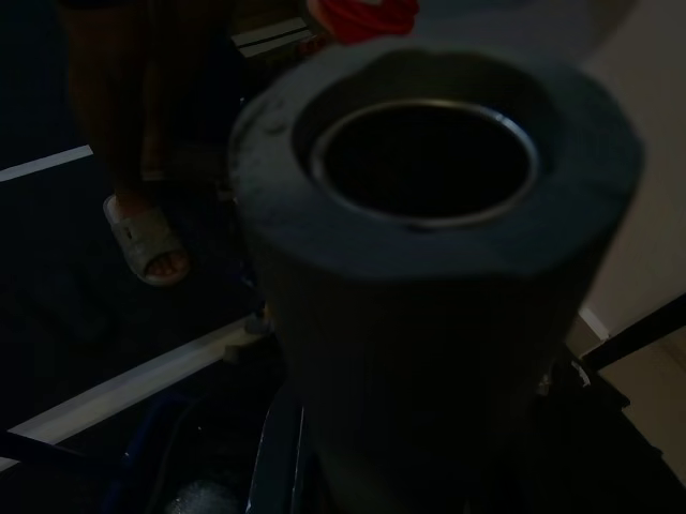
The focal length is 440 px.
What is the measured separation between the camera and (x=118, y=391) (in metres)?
0.701

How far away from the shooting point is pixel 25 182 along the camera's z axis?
912 millimetres

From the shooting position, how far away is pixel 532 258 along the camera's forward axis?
0.042m

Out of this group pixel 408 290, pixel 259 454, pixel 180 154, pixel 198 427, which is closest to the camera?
pixel 408 290

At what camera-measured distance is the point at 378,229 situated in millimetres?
44

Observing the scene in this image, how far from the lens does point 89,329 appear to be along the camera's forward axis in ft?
2.452

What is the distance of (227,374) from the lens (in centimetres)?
71.7

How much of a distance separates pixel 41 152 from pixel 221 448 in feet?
2.557

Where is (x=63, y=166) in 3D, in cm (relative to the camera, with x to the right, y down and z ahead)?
(-61.1, -18.0, 93.4)

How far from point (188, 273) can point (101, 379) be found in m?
0.226

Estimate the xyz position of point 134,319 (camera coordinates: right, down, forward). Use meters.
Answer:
(-0.373, 0.125, 0.763)

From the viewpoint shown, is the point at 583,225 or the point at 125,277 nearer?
the point at 583,225

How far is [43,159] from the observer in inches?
37.19

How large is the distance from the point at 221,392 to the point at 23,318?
40.2 centimetres

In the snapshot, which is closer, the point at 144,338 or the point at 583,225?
the point at 583,225

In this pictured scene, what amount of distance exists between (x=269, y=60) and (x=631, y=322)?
0.879 meters

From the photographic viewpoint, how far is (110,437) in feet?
2.181

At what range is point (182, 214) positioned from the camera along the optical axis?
2.860 feet

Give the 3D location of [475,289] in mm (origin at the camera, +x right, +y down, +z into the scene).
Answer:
(13, 4, 42)

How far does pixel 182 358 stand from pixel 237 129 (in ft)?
2.475

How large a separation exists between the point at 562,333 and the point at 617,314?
675mm

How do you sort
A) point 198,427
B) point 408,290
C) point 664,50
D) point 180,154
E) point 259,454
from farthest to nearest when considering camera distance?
point 180,154 → point 198,427 → point 664,50 → point 259,454 → point 408,290
